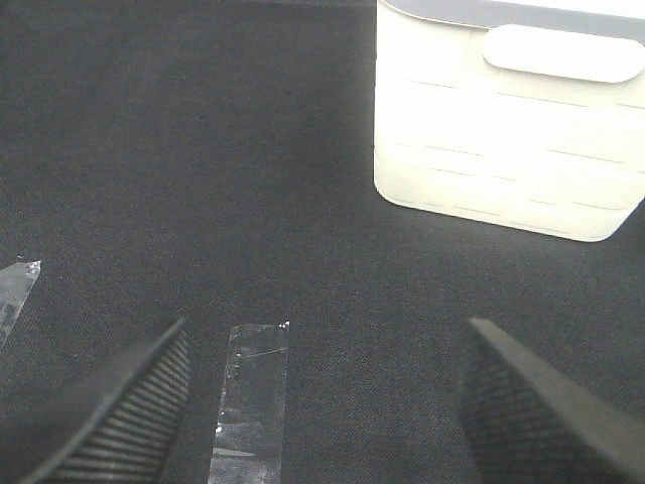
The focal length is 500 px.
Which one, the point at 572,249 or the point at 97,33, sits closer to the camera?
the point at 572,249

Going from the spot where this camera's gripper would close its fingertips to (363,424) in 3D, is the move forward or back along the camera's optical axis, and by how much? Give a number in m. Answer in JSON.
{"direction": "forward", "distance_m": 0.208}

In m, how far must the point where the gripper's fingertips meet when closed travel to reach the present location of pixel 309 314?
0.26

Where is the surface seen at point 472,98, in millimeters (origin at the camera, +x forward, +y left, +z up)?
(336, -99, 84)

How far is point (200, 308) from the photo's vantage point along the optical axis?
38.0cm

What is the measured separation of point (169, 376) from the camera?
0.10 m

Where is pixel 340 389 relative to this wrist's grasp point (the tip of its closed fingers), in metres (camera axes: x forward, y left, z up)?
(0.222, -0.012, -0.081)

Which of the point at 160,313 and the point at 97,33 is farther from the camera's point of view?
the point at 97,33

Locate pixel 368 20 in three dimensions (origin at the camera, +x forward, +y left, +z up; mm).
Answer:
(623, -56, 251)

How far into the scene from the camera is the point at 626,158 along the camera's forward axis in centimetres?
34.2

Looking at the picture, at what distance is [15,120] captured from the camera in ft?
1.64

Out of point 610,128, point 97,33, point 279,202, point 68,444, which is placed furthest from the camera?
point 97,33

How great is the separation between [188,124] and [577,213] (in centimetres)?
35.9

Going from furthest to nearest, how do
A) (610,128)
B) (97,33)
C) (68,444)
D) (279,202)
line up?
1. (97,33)
2. (279,202)
3. (610,128)
4. (68,444)

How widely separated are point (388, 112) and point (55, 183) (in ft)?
0.98

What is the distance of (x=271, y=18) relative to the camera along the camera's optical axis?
62.1 centimetres

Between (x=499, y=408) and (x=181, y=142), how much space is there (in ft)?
1.44

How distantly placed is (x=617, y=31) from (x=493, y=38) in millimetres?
66

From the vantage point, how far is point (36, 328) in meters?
0.37

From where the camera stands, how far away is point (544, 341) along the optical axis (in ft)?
1.20

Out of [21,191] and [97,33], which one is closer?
[21,191]

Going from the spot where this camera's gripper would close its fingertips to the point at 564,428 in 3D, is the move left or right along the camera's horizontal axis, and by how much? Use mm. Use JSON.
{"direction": "right", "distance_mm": 35}

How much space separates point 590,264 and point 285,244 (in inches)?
9.69

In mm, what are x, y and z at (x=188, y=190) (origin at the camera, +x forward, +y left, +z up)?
(450, 119, 31)

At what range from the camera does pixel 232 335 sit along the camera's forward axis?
36.6 centimetres

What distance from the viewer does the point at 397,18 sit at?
314mm

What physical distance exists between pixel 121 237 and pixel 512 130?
12.31 inches
